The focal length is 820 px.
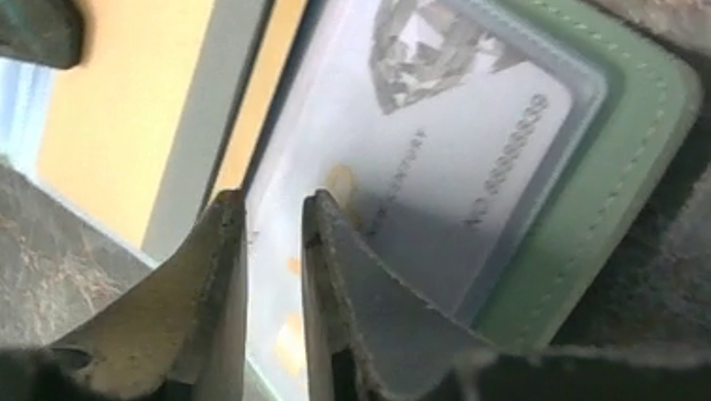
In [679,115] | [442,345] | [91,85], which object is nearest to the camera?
[442,345]

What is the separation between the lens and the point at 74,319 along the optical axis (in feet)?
0.784

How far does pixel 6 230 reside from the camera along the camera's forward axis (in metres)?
0.262

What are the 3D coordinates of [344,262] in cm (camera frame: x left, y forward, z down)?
(0.2, 10.7, 0.8)

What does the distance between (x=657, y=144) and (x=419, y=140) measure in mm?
40

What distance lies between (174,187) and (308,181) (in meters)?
0.035

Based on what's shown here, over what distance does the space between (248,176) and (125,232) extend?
0.121ft

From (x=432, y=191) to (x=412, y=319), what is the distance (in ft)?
0.179

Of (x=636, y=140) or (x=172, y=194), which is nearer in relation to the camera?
(x=636, y=140)

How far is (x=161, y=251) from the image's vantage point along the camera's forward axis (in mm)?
185

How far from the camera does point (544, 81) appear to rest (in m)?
0.126

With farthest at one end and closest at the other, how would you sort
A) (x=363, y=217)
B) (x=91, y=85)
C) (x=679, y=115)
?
1. (x=91, y=85)
2. (x=363, y=217)
3. (x=679, y=115)

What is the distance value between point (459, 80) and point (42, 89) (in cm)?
10.4

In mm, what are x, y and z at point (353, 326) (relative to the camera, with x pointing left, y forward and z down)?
(0, 88, 13)

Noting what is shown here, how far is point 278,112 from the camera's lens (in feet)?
0.539

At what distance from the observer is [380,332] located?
0.086m

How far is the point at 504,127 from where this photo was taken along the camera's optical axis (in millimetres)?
131

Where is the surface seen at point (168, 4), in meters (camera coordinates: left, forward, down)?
(0.039, 0.163, -0.041)

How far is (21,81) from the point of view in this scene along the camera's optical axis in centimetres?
18.7

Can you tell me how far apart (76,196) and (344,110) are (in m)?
0.078

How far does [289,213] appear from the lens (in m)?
0.168

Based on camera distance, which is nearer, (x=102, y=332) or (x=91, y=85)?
(x=102, y=332)
